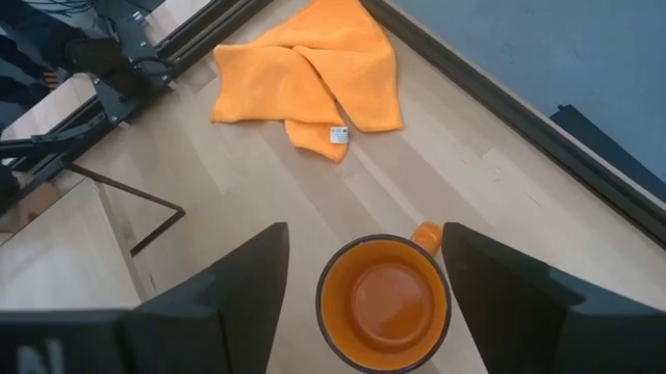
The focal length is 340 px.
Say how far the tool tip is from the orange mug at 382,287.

27.0 centimeters

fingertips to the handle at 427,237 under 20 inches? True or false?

True

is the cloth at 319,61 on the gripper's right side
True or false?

False

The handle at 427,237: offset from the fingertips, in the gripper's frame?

7.5 centimeters to the right / 9.6 centimeters down / 17.6 centimeters forward

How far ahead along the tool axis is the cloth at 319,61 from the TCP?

39.2 centimeters

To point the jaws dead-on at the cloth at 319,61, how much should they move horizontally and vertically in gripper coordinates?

2.9 centimeters to the left / 5.3 centimeters up

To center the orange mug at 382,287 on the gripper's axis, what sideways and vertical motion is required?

4.2 centimeters to the right / 17.2 centimeters down

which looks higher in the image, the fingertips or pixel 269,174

Pixel 269,174

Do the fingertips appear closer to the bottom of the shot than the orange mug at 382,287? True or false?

False

